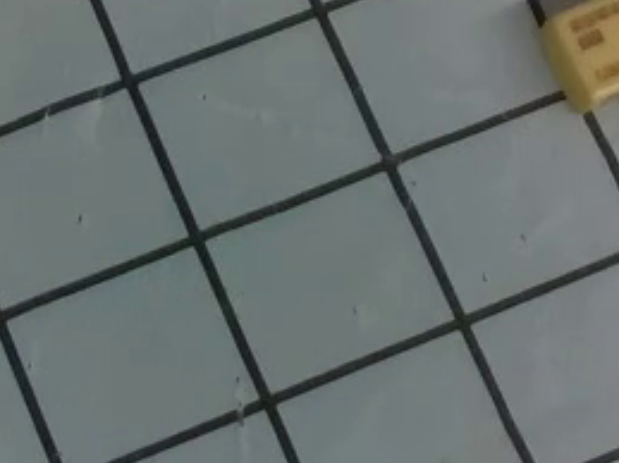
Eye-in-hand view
Operator: i need the depth for the surface at (603,266)
(in cm) Digits only.
Robot: 35.9
Operator: Find the distance between the surface at (82,280) and the camera. (in cm) Digits only.
Robot: 33.7
Operator: how far away is the surface at (118,299) from the camera in this shot
(in cm) Digits only.
Robot: 33.7
Operator: What's the distance to the surface at (369,115) from the camera position? (in cm) Digits only.
Robot: 35.9
Operator: distance camera the surface at (259,177)
(in cm) Digits only.
Robot: 35.0
